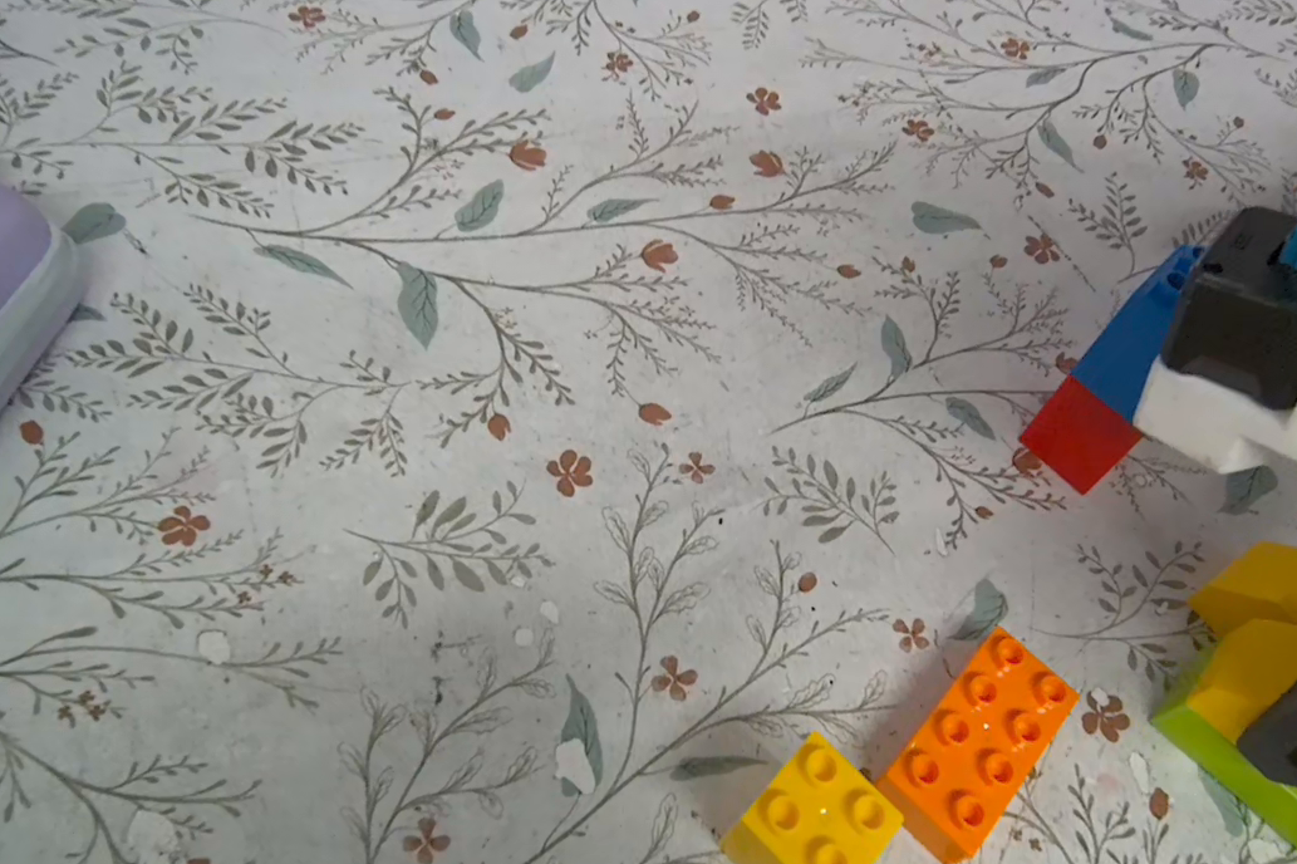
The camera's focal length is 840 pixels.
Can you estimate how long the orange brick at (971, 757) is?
6.5 cm

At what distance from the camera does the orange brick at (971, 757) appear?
24.8 cm

